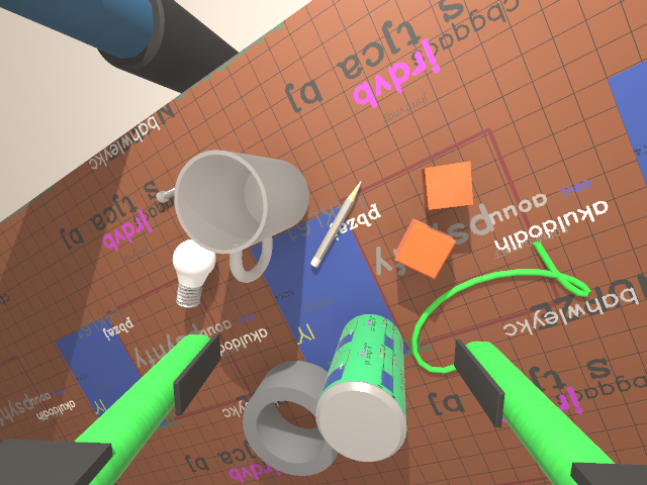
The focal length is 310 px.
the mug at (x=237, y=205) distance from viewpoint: 31.5 cm
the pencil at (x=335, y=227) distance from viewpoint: 31.1 cm
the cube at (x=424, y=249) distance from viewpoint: 26.7 cm
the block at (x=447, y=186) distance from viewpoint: 25.5 cm
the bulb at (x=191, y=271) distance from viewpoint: 32.2 cm
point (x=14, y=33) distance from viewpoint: 116.8 cm
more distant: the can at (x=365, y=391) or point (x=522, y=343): Point (x=522, y=343)
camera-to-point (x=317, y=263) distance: 32.4 cm
